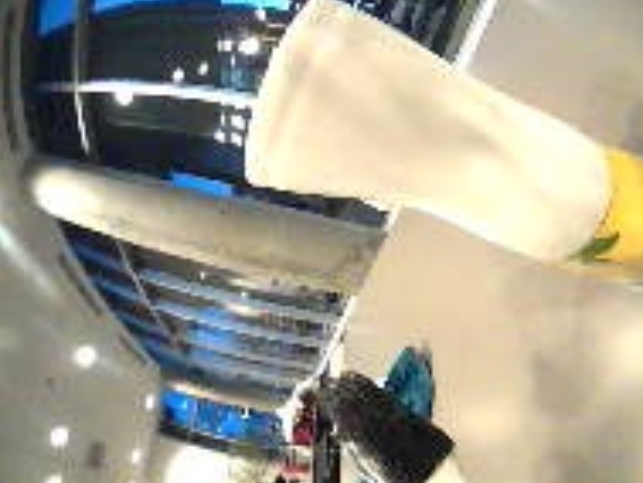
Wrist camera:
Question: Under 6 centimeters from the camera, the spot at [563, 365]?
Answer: no

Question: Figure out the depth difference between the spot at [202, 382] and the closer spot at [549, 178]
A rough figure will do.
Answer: about 530 centimeters

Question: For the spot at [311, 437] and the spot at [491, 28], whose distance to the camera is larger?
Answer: the spot at [311, 437]

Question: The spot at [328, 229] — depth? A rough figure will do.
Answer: about 190 centimeters

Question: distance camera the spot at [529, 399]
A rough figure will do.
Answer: about 17 centimeters

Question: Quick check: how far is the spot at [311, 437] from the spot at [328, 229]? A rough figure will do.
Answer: about 150 centimeters

